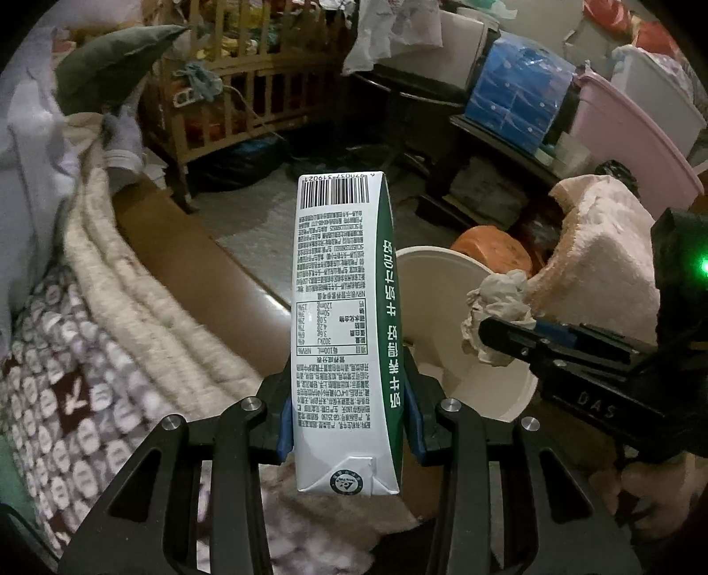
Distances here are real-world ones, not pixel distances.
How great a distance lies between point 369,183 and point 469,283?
362 mm

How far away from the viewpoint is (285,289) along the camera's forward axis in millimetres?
750

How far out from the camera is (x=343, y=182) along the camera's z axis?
9.5 cm

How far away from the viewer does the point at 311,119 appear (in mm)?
1043

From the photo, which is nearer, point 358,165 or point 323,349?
point 323,349

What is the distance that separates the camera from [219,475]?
0.150ft

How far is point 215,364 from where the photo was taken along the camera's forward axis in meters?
0.136

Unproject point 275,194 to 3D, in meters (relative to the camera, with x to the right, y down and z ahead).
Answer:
(-0.292, -0.371, 0.997)

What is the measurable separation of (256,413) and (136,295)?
15.1cm

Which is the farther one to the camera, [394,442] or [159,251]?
[159,251]

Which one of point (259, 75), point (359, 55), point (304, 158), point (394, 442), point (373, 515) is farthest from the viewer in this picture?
point (304, 158)

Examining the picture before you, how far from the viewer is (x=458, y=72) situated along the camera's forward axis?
733 millimetres

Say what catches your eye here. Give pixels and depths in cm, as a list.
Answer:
- milk carton [343,319]: 8.3 cm

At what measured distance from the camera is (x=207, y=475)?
0.319 ft

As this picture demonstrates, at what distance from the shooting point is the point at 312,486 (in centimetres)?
7.1

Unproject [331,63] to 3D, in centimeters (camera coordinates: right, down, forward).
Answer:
(-8.3, -96.4, 87.0)

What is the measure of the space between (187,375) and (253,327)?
0.064 meters

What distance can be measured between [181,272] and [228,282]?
1.82 inches
